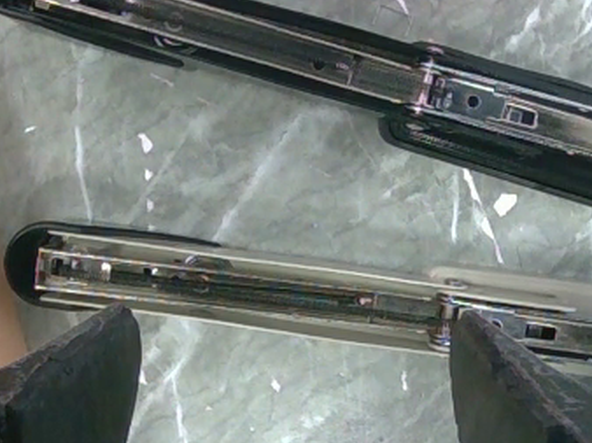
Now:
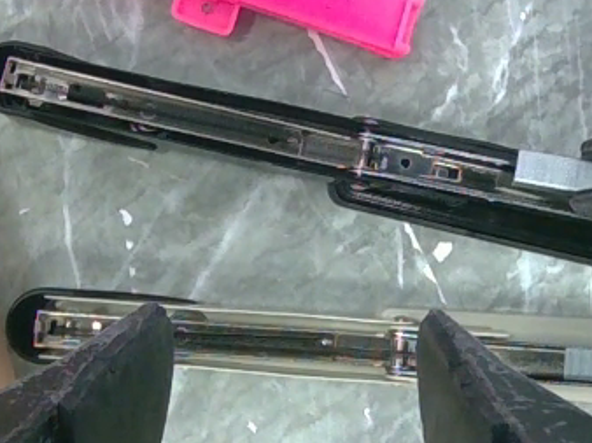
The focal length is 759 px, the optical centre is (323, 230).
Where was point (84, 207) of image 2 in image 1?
[99, 129]
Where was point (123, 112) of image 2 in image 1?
[145, 22]
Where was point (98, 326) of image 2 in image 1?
[107, 271]
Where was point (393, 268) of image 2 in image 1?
[446, 220]
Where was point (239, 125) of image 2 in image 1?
[279, 44]
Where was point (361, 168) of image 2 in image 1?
[420, 105]
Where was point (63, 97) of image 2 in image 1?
out of view
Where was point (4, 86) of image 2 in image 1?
out of view
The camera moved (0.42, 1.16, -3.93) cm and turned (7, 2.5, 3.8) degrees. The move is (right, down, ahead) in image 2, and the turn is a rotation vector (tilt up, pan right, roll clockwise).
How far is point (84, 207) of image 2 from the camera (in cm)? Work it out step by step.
Match in image 1: (99, 129)
Lens distortion: small
Corrected for the turn = (99, 129) rotated by (-7, -2.5, -3.8) degrees = (61, 238)
Parallax in y = 238 - 207 = 31 px
Pixels from centre = 238 - 230 = 8 px
Depth = (focal length * move down - pixels from centre * move ahead) / parallax = (759 * 1.16 - 8 * (-3.93)) / 31 = (880.44 - (-31.44)) / 31 = 911.88 / 31 = 29.4 cm
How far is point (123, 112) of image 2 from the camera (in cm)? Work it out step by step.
Match in image 1: (145, 22)
Lens distortion: small
Corrected for the turn = (145, 22) rotated by (-7, -2.5, -3.8) degrees = (104, 130)
Parallax in x = 104 - 123 = -19 px
Pixels from centre = 104 - 323 = -219 px
Depth = (focal length * move right - pixels from centre * move ahead) / parallax = (759 * 0.42 - (-219) * (-3.93)) / (-19) = (318.78 - 860.67) / (-19) = -541.89 / (-19) = 28.5 cm
